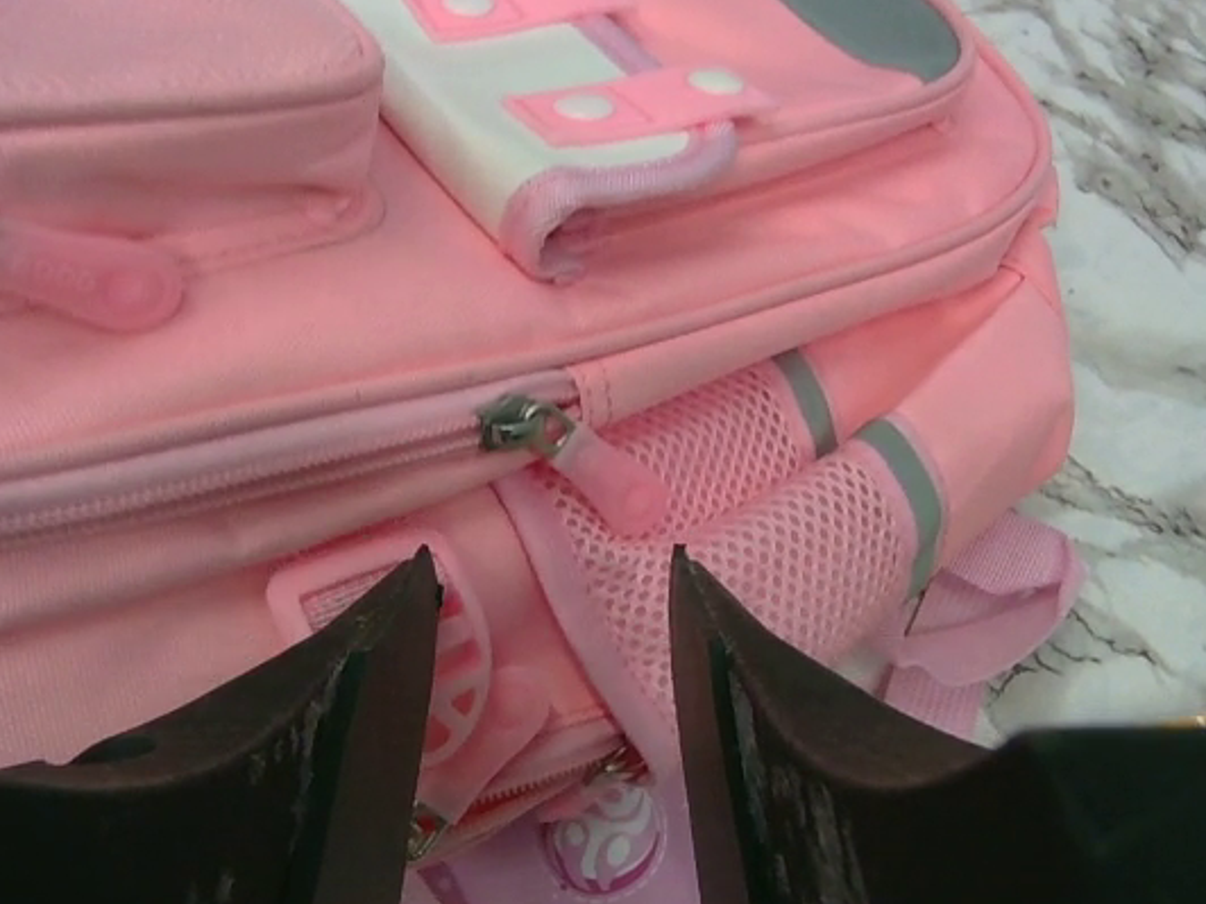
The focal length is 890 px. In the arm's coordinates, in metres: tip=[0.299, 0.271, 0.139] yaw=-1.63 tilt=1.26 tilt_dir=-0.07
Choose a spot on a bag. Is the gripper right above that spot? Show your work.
Bag: pixel (674, 259)
Spot straight below the gripper: (552, 611)
Offset right in the image ~ 0.025 m
Offset up in the image ~ 0.071 m
Image right, in the arm's axes = (cos(yaw), sin(yaw)) = (cos(-1.63), sin(-1.63)) = (-0.059, -0.998)
Image up, in the arm's axes = (-sin(yaw), cos(yaw)) = (0.998, -0.059)
Move = offset right * image right + offset up * image up = 0.025 * (-0.059, -0.998) + 0.071 * (0.998, -0.059) = (0.069, -0.029) m
New position = tip + move = (0.299, 0.271) + (0.069, -0.029) = (0.368, 0.242) m
Length of the move = sqrt(0.069**2 + (-0.029)**2) = 0.075 m
Lined up (within 0.02 m)? 0.075 >= 0.02, so no
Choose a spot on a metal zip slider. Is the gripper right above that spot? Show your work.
Metal zip slider: pixel (622, 490)
Spot straight below the gripper: (552, 611)
Offset right in the image ~ 0.014 m
Offset up in the image ~ 0.021 m
Image right, in the arm's axes = (cos(yaw), sin(yaw)) = (cos(-1.63), sin(-1.63)) = (-0.059, -0.998)
Image up, in the arm's axes = (-sin(yaw), cos(yaw)) = (0.998, -0.059)
Move = offset right * image right + offset up * image up = 0.014 * (-0.059, -0.998) + 0.021 * (0.998, -0.059) = (0.020, -0.015) m
New position = tip + move = (0.299, 0.271) + (0.020, -0.015) = (0.319, 0.256) m
Length of the move = sqrt(0.020**2 + (-0.015)**2) = 0.025 m
Lined up (within 0.02 m)? 0.025 >= 0.02, so no
